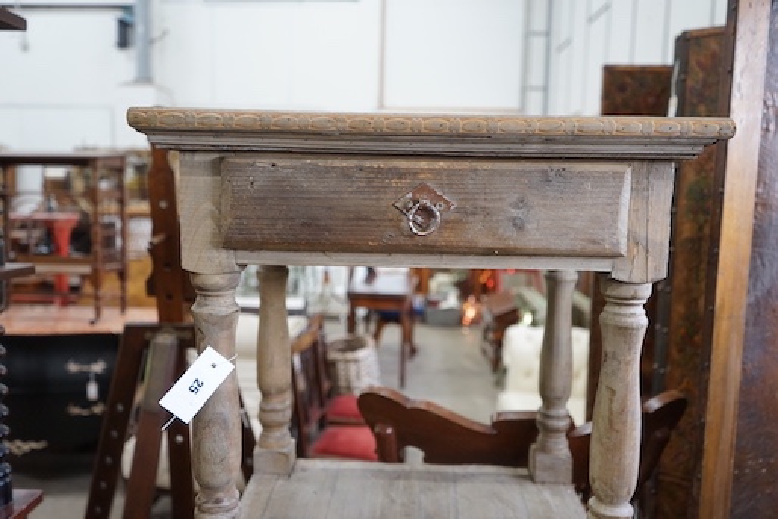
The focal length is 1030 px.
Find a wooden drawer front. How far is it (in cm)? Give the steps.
Pixel: (460, 230)
Edges: (224, 203), (627, 209)
Size in pixels = √((627 − 224)² + (209 − 203)²) = 403 px
Actual size ≈ 37.1 cm
Depth = focal length × actual size / size in pixels = 1030 × 37.1 / 403 = 94.8 cm
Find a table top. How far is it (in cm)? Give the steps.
Pixel: (432, 135)
Edges: (127, 121), (731, 135)
Size in pixels = √((731 − 127)² + (135 − 121)²) = 604 px
Actual size ≈ 53.9 cm
Depth = focal length × actual size / size in pixels = 1030 × 53.9 / 604 = 91.9 cm
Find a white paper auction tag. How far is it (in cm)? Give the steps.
Pixel: (197, 385)
Edges: (173, 413), (221, 356)
Size in pixels = √((221 − 173)² + (413 − 356)²) = 75 px
Actual size ≈ 7.1 cm
Depth = focal length × actual size / size in pixels = 1030 × 7.1 / 75 = 97.5 cm
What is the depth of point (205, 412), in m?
0.999
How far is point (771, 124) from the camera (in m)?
1.204
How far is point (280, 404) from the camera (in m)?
1.340
